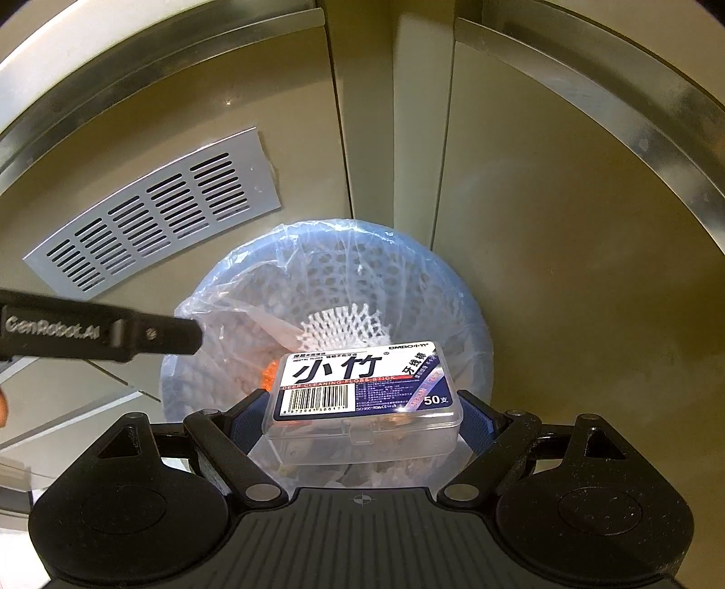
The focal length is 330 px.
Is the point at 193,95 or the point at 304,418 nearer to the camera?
the point at 304,418

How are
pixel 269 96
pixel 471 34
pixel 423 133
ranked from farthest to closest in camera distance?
pixel 423 133 > pixel 269 96 > pixel 471 34

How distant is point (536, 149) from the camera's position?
11.9cm

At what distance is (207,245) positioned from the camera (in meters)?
0.266

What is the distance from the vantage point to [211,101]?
0.168m

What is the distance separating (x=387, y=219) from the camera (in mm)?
330

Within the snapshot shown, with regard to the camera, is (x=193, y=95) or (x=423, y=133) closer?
(x=193, y=95)

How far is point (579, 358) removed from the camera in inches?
5.51

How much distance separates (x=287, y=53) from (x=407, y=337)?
10.15 inches

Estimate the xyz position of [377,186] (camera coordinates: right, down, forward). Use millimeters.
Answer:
(14, -114, 290)

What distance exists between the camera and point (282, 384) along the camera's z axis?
135mm

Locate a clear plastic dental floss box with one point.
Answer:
(363, 394)

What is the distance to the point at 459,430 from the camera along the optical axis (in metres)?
0.117

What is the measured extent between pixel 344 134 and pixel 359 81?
0.149 feet

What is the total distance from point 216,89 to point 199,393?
221mm

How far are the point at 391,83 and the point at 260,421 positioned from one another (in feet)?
0.769

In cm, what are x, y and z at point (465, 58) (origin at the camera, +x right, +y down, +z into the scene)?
(5.1, -12.6, 12.7)

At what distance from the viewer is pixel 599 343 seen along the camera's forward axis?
4.83 inches
